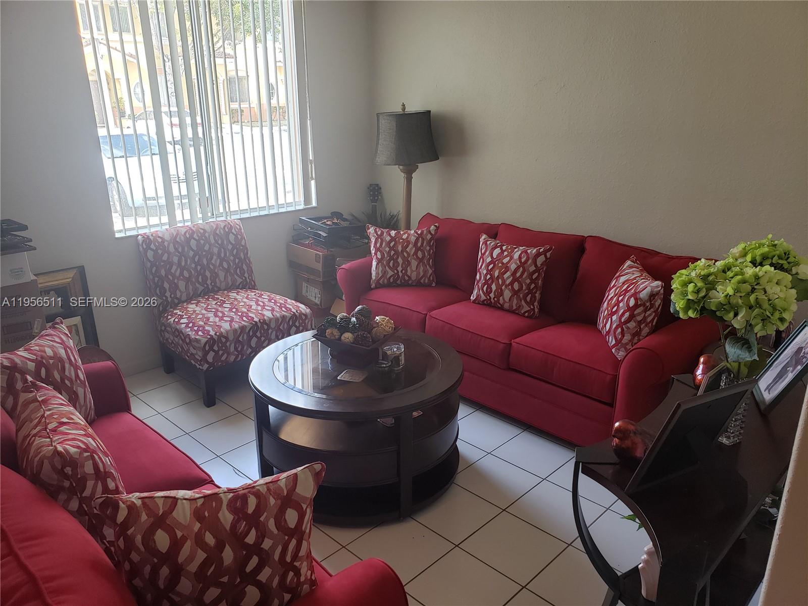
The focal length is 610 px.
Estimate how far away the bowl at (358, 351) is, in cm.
272.4
